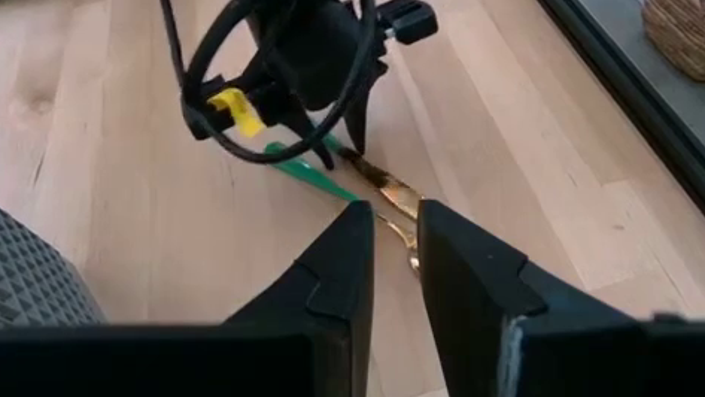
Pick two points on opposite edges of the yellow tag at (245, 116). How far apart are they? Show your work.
Actual size ≈ 3.4 cm
Edge pixels: (220, 93), (261, 130)
Apparent size = √((261 - 220)² + (130 - 93)²) = 55 px
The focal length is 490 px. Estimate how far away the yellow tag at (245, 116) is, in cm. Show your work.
Depth = focal length · actual size / apparent size = 490 · 3.4 / 55 = 30.3 cm
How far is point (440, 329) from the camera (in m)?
0.09
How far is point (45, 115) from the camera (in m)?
0.45
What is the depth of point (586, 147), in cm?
37.0
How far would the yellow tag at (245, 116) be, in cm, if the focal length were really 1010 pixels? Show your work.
Depth = focal length · actual size / apparent size = 1010 · 3.4 / 55 = 62.4 cm
